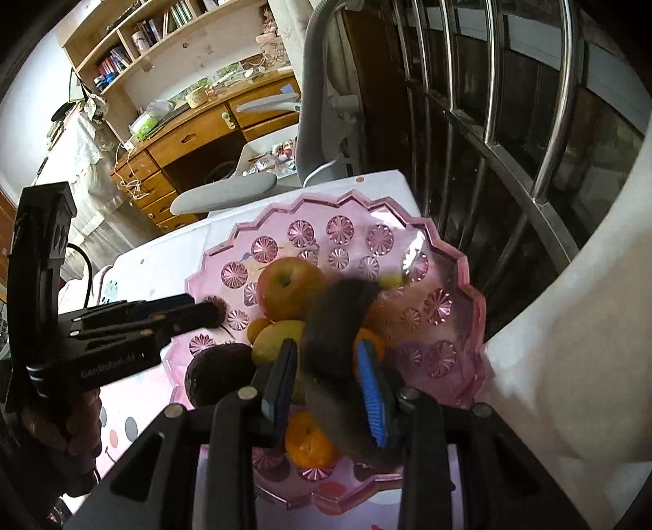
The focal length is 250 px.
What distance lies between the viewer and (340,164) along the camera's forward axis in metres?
0.49

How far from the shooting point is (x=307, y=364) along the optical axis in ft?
0.36

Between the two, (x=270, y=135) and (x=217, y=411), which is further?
(x=270, y=135)

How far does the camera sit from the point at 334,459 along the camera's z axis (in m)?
0.14

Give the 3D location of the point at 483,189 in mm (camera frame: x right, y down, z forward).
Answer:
(240, -140, 311)

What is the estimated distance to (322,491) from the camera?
16.7 centimetres

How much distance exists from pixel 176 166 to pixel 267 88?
0.71 metres

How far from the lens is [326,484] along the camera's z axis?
0.17 meters

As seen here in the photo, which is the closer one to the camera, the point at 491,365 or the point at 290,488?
the point at 491,365

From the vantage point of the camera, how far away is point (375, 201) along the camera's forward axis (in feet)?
0.73

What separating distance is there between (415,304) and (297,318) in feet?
0.34

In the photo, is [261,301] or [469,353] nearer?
[469,353]

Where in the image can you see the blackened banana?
[338,322]

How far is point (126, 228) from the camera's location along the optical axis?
1.16 metres

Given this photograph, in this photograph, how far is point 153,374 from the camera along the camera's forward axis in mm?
272

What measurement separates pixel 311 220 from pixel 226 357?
0.16 meters

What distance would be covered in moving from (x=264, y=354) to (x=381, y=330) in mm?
104

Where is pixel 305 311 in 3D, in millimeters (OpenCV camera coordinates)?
(-18, 26, 207)
